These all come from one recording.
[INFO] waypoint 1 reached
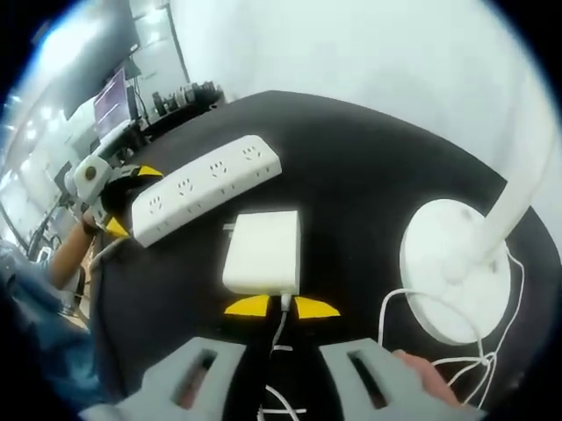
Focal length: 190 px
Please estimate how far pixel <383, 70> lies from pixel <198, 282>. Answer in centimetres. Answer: Roughly 51.5 centimeters.
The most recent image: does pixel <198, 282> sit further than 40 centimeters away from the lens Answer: No.
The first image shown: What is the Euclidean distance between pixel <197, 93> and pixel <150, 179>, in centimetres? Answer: Estimated: 123.1 centimeters.
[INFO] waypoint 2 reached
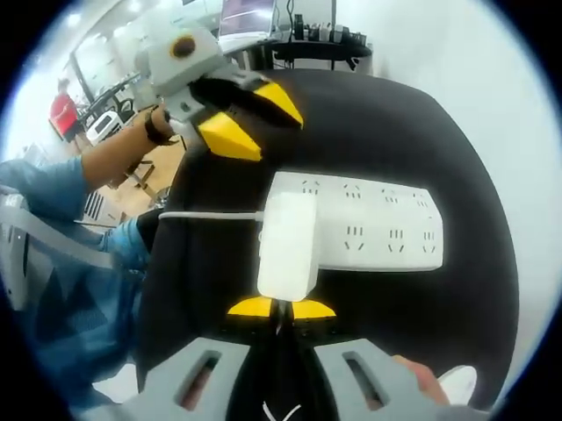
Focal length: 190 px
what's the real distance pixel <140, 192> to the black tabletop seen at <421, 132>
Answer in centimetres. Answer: It's about 175.6 centimeters.
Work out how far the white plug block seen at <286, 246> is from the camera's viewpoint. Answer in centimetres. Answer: Looks like 11.2 centimeters.
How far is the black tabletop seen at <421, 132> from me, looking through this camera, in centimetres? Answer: Close to 28.3 centimeters.
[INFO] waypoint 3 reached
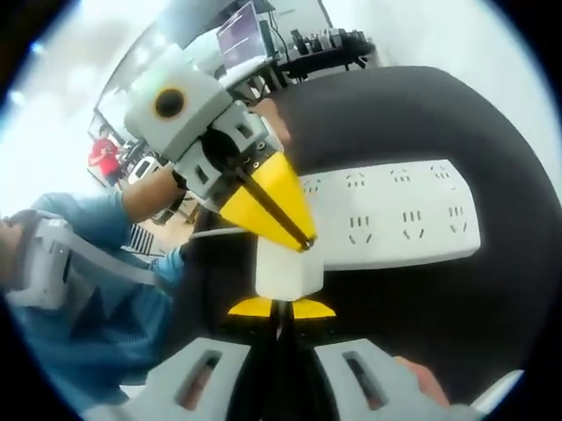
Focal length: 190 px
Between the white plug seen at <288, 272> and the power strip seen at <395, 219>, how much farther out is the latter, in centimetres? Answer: 2.2 centimeters farther.
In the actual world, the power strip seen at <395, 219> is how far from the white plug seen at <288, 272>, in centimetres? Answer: Approximately 9.3 centimeters.
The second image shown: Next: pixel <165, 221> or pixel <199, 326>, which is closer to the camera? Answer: It's pixel <199, 326>.
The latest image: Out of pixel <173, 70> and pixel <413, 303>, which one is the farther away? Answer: Looks like pixel <413, 303>.
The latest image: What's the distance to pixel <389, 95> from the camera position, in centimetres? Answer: It's roughly 28.0 centimeters from the lens.
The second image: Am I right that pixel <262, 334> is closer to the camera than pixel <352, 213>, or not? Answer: Yes.
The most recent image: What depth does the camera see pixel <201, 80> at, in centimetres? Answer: That's 10.5 centimeters.
